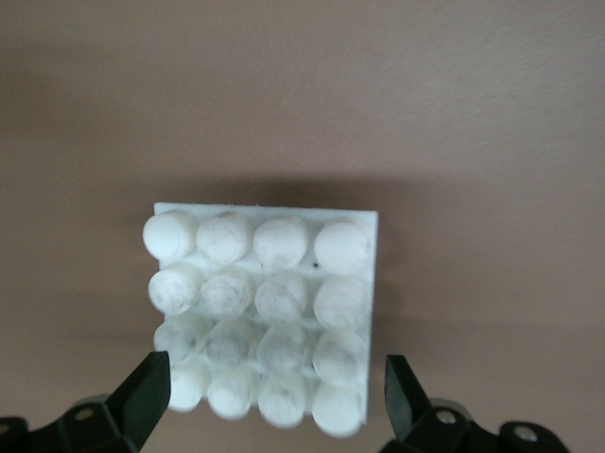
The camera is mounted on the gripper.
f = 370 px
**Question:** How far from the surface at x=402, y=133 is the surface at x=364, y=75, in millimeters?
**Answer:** roughly 34 mm

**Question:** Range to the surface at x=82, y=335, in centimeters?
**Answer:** roughly 25.2 cm

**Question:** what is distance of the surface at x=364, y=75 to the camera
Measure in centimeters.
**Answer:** roughly 18.0 cm

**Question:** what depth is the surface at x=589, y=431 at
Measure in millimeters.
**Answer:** roughly 199 mm

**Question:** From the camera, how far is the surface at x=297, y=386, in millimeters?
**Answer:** roughly 161 mm

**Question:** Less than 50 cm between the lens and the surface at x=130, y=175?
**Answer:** yes

